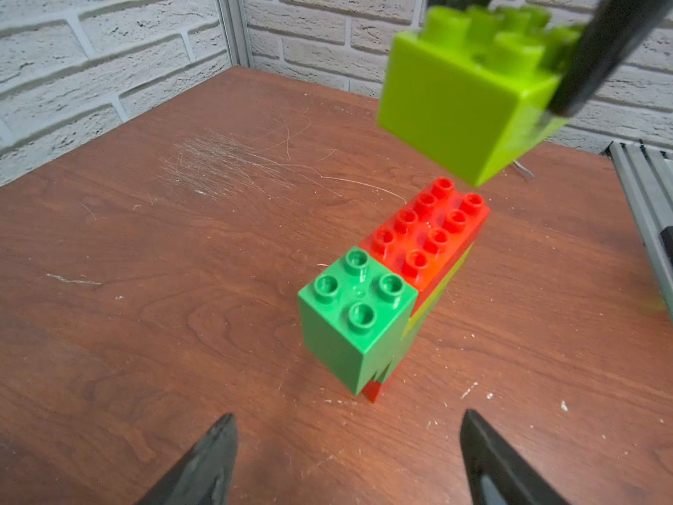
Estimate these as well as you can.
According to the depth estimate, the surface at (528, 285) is 0.267 m from the camera.
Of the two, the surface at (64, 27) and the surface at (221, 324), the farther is the surface at (64, 27).
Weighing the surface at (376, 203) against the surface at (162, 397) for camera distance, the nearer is the surface at (162, 397).
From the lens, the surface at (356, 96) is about 0.535 m away.
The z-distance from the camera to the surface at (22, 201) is 0.332 m.
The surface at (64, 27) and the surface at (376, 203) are 0.440 m apart.
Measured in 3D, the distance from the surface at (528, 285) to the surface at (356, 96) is 0.432 m.
